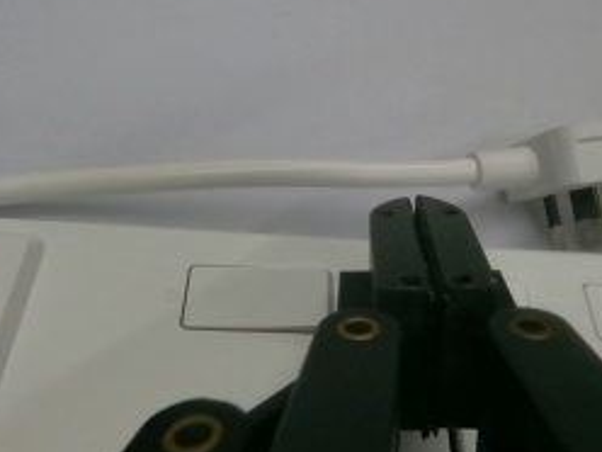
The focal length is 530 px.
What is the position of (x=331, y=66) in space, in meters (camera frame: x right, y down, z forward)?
(0.011, -0.055, 0.183)

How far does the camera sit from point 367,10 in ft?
0.660

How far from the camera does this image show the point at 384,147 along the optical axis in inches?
6.51

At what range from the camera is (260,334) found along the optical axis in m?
0.105

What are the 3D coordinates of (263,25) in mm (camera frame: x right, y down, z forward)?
(-13, -72, 191)

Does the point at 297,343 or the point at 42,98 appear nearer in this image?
the point at 297,343

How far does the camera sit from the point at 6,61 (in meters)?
0.172

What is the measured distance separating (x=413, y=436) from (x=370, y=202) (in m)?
0.084

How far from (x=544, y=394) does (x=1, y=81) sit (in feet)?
0.566

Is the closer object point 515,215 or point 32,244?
point 32,244

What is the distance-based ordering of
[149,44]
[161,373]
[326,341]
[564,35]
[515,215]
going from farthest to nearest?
1. [564,35]
2. [149,44]
3. [515,215]
4. [161,373]
5. [326,341]

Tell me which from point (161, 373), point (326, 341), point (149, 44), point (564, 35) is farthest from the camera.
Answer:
point (564, 35)

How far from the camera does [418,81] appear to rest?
0.182 meters

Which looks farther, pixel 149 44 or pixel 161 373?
pixel 149 44

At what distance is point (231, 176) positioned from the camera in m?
0.132

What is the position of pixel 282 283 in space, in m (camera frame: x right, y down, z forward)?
(-0.003, 0.012, 0.110)

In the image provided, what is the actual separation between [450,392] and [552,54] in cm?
17.1

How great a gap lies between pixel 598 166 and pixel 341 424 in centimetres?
10.7

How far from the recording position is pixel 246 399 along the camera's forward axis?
0.322 feet

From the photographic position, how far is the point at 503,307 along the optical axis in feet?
0.248

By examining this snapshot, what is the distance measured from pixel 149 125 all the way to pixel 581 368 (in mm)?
138

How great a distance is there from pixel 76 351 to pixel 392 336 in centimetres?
6.2

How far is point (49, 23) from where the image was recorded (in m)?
0.182
